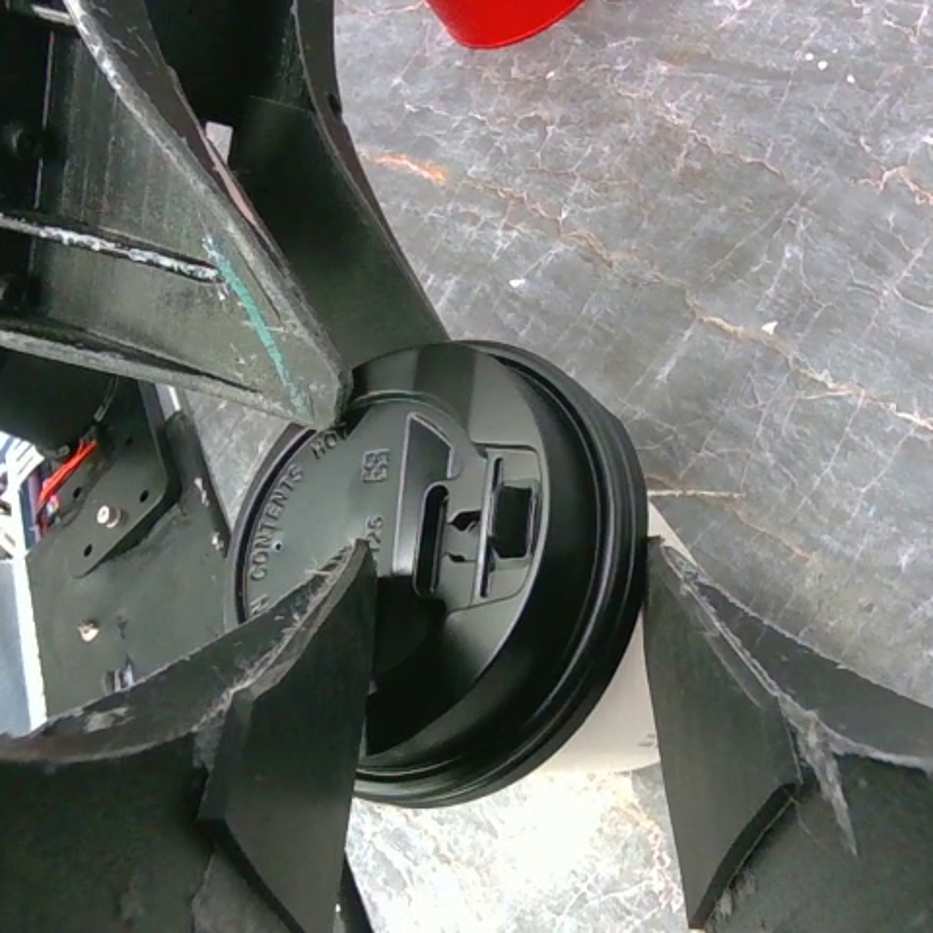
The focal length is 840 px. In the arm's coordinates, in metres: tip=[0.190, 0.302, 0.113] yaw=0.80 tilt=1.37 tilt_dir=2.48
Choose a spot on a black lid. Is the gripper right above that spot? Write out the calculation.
Black lid: at (473, 471)
Spot straight below the gripper: (509, 563)
Error right in the picture ≈ 0.000 m
Error up in the picture ≈ 0.013 m
Picture right, in the arm's axes = (cos(yaw), sin(yaw)) = (cos(0.80), sin(0.80)) = (0.697, 0.717)
Picture up, in the arm's axes = (-sin(yaw), cos(yaw)) = (-0.717, 0.697)
Move = error right × picture right + error up × picture up = 0.000 × (0.697, 0.717) + 0.013 × (-0.717, 0.697) = (-0.009, 0.009) m
New position = tip + move = (0.190, 0.302) + (-0.009, 0.009) = (0.181, 0.311) m
Length of the move = √((-0.009)² + 0.009²) = 0.013 m
Lined up (within 0.02 m)? 0.013 < 0.02, so yes
